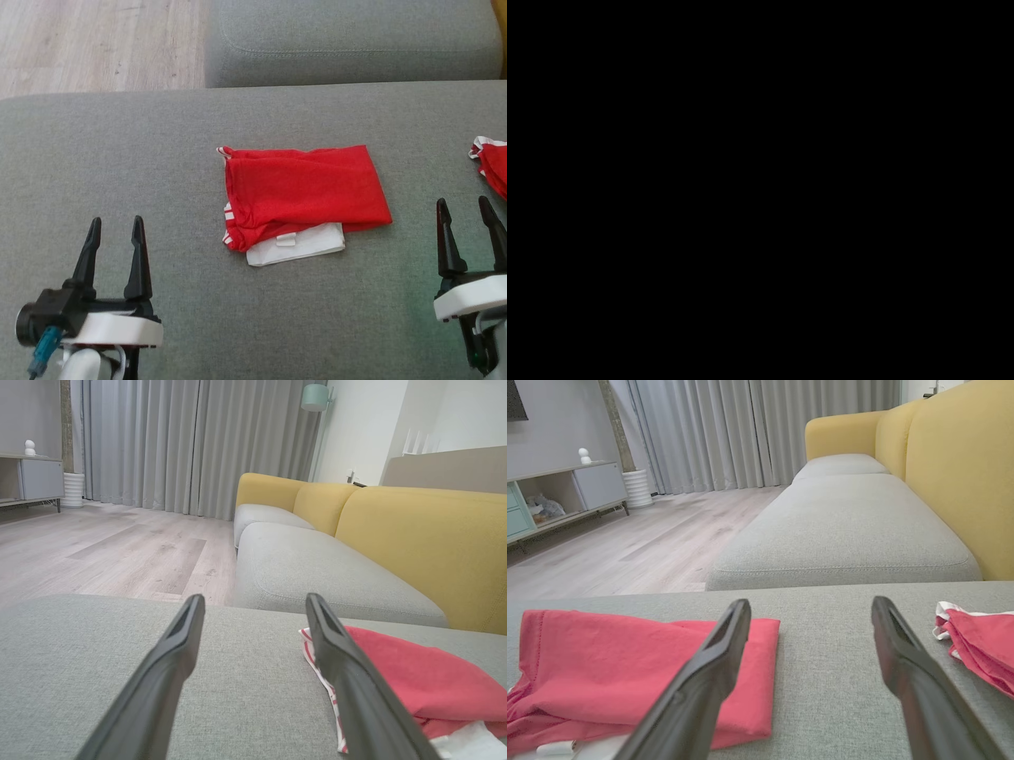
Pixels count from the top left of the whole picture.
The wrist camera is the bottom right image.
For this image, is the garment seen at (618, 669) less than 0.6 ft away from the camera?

No.

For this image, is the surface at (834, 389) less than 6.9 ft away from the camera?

No.

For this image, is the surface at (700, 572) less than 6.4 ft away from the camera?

Yes.

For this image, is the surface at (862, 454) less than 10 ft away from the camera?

Yes.

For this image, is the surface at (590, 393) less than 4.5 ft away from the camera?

No.

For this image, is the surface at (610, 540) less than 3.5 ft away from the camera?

No.

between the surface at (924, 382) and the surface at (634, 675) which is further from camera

That would be the surface at (924, 382).

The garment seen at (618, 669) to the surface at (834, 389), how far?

Just about 11.8 ft.

